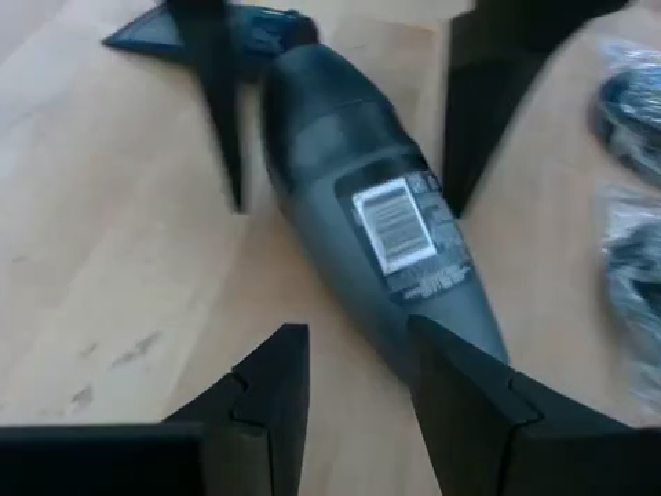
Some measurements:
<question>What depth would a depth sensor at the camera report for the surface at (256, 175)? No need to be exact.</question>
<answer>That's 0.17 m.</answer>
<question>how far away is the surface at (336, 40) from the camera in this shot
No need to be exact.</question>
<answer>Approximately 0.22 m.</answer>
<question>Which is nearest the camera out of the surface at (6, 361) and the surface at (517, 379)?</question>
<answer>The surface at (517, 379) is closest.</answer>
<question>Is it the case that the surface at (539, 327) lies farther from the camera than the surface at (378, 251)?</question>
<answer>yes</answer>
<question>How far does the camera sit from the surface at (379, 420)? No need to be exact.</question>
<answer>The surface at (379, 420) sits about 0.12 m away.</answer>
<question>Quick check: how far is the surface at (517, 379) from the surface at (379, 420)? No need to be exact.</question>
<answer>That's roughly 0.06 m.</answer>
